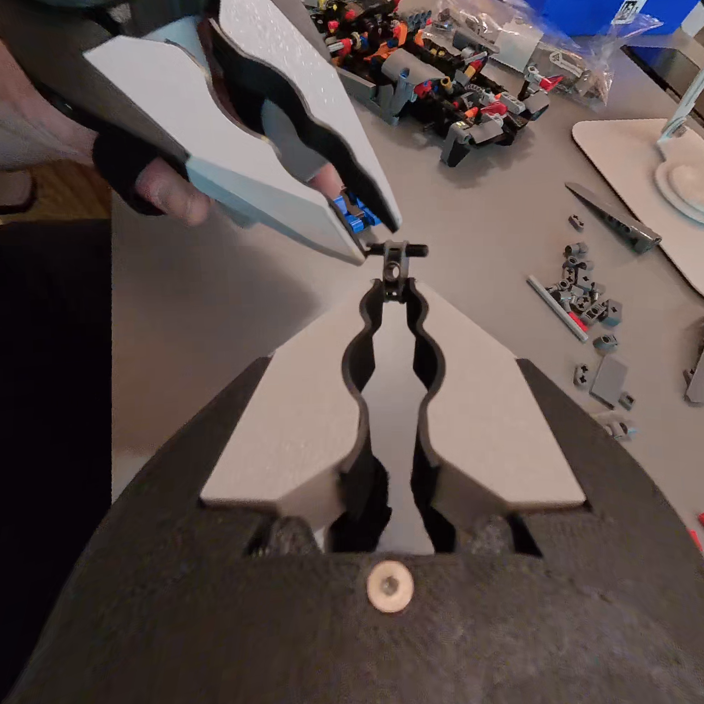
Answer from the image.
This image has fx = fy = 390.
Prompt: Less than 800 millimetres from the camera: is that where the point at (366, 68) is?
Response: yes

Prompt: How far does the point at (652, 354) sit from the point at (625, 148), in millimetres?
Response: 233

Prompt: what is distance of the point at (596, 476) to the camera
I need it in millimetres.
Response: 65

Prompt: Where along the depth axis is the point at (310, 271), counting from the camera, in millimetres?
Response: 242

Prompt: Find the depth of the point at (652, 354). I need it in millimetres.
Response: 238

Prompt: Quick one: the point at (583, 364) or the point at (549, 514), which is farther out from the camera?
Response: point at (583, 364)

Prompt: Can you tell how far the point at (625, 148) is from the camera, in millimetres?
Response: 335

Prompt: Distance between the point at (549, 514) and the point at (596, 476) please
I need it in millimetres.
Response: 12

